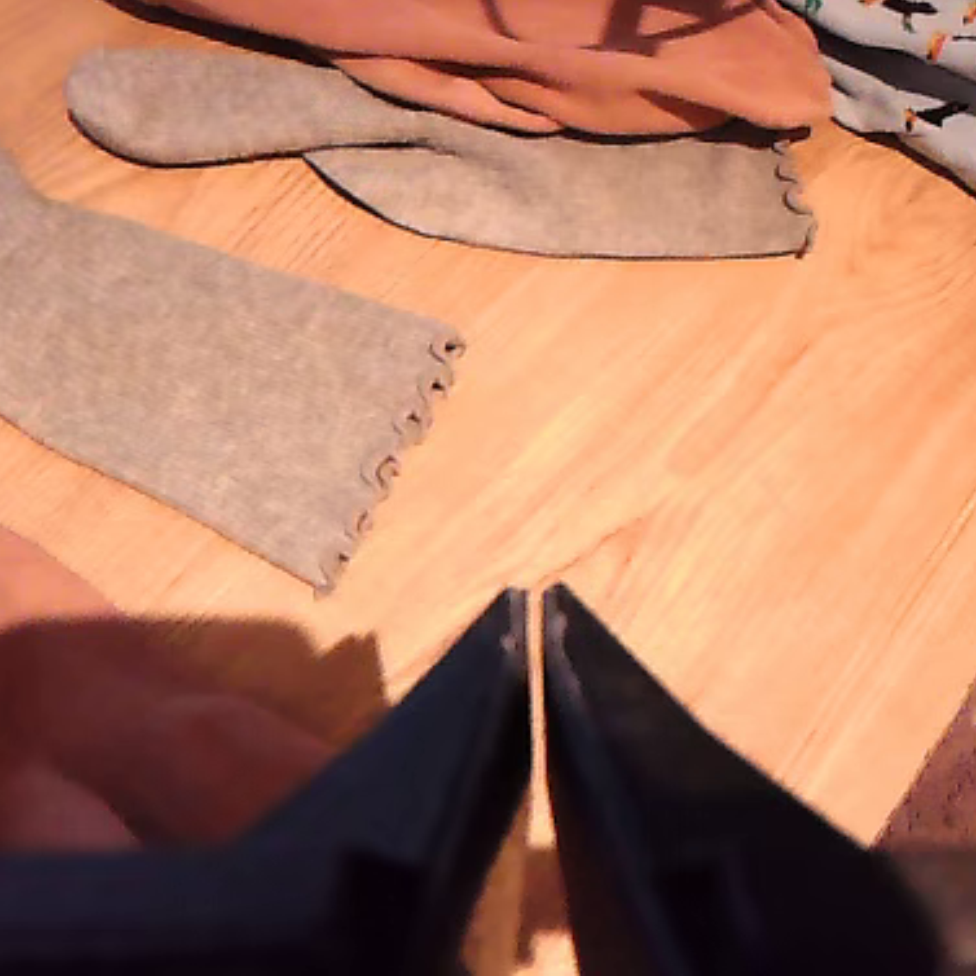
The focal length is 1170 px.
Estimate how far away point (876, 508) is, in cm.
34.8
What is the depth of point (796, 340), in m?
0.374
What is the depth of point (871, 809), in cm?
30.5
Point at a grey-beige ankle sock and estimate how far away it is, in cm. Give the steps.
Position in the image: (503, 174)
Edge pixels: (69, 99), (811, 229)
Size in pixels = sqrt((811 - 69)^2 + (229 - 99)^2) = 753 px
True size ≈ 24.0 cm
Depth = focal length * true size / size in pixels = 1170 * 24.0 / 753 = 37.3 cm
